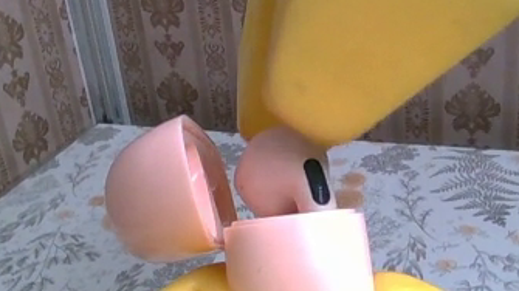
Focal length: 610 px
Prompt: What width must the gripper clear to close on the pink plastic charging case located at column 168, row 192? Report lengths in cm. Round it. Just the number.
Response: 2

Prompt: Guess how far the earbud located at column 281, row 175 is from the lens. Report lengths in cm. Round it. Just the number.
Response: 9

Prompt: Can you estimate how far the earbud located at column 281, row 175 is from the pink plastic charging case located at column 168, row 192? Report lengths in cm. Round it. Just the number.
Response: 2

